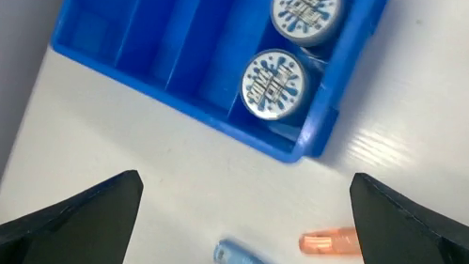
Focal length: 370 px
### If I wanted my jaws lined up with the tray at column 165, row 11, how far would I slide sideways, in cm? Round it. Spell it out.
Left: eleven centimetres

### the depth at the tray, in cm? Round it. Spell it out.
Forty-six centimetres

